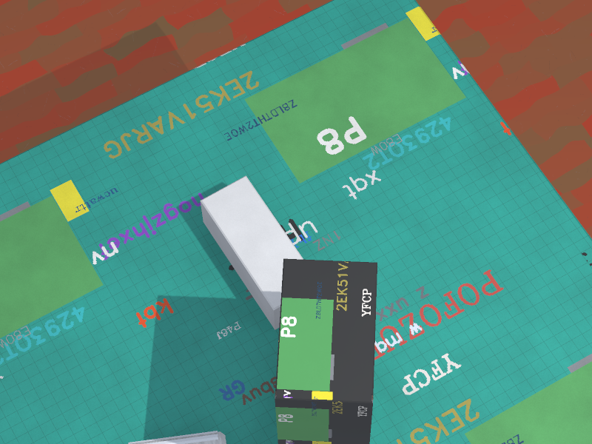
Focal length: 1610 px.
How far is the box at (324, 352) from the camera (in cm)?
99.6
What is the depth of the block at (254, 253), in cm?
126.7
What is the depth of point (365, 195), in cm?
124.6
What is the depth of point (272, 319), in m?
1.183
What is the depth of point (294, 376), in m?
1.002
